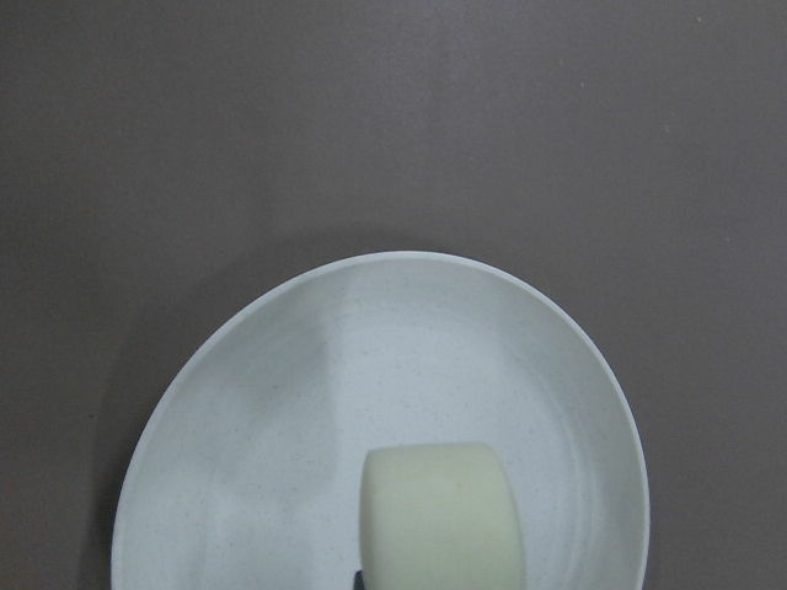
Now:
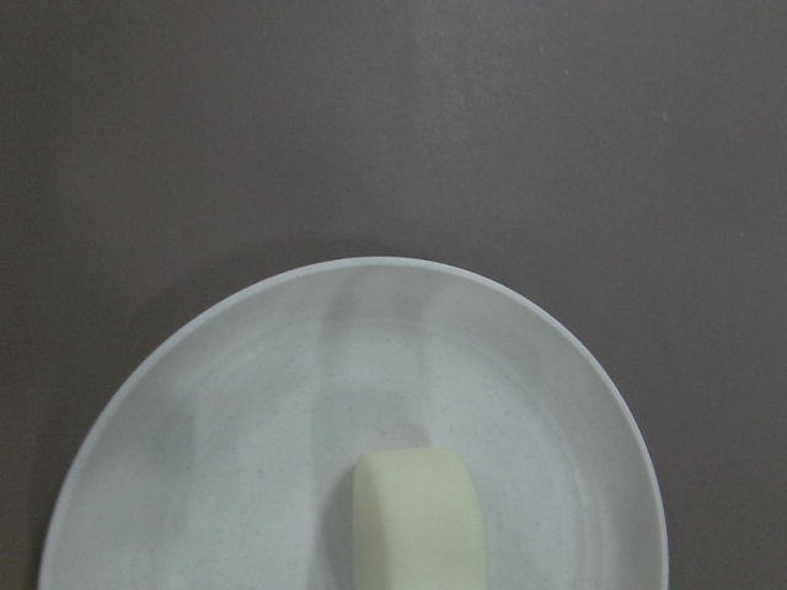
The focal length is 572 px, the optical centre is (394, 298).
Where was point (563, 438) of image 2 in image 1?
[563, 416]
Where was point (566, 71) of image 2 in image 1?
[584, 79]
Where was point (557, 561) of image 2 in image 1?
[551, 524]
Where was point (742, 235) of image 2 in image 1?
[733, 240]
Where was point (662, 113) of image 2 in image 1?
[669, 123]
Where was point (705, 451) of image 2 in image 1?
[685, 434]
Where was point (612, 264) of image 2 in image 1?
[615, 262]
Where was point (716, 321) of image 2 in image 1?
[704, 317]
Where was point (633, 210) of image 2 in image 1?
[637, 213]
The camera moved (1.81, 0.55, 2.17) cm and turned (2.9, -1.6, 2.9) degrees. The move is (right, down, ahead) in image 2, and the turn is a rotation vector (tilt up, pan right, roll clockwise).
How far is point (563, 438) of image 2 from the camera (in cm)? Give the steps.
Same point in image 1: (563, 416)
Lens distortion: small
With the camera's turn undone = (563, 416) rotated by (-2.9, 1.6, -2.9) degrees = (589, 438)
Disparity in x = 589 - 563 = 26 px
Pixels from centre = 589 - 394 = 195 px
Depth = (focal length * move right - pixels from centre * move ahead) / disparity = (572 * 1.81 - 195 * 2.17) / 26 = (1035.32 - 423.15) / 26 = 612.17 / 26 = 23.5 cm
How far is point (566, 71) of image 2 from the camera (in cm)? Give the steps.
Same point in image 1: (584, 79)
Lens distortion: small
With the camera's turn undone = (584, 79) rotated by (-2.9, 1.6, -2.9) degrees = (588, 100)
Disparity in y = 100 - 71 = 29 px
Pixels from centre = 100 - 298 = -198 px
Depth = (focal length * move down - pixels from centre * move ahead) / disparity = (572 * 0.55 - (-198) * 2.17) / 29 = (314.6 - (-429.66)) / 29 = 744.26 / 29 = 25.7 cm
